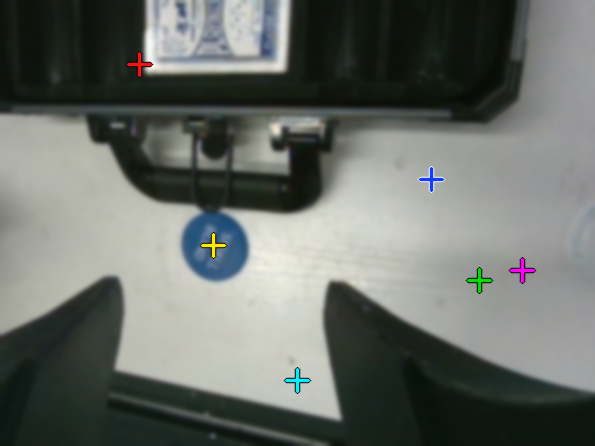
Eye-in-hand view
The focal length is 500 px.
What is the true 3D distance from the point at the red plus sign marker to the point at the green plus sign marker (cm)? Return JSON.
{"result_cm": 24.4}
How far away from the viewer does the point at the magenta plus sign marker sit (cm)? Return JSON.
{"result_cm": 29.5}
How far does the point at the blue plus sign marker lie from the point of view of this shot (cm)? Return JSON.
{"result_cm": 29.8}
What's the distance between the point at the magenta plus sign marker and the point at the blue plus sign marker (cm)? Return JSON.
{"result_cm": 7.1}
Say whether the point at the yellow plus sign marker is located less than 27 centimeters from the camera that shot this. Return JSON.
{"result": false}
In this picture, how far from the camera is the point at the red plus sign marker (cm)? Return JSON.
{"result_cm": 30.3}
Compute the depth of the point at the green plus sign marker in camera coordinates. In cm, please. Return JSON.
{"result_cm": 30.2}
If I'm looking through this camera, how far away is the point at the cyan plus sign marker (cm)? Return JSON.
{"result_cm": 34.4}
